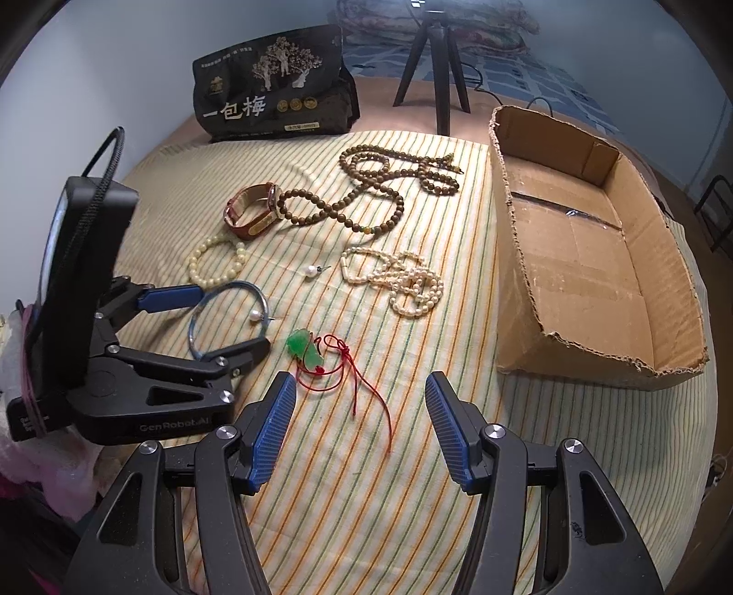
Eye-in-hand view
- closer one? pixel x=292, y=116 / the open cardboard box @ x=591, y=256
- the open cardboard box @ x=591, y=256
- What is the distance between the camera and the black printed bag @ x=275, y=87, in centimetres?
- 26.4 cm
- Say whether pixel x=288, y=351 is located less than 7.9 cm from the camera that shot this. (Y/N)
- N
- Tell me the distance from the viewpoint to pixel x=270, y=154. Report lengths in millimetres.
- 297 mm
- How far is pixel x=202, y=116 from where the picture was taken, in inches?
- 11.8 in
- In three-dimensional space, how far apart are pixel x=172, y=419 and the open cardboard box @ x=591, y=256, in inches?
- 12.1 in
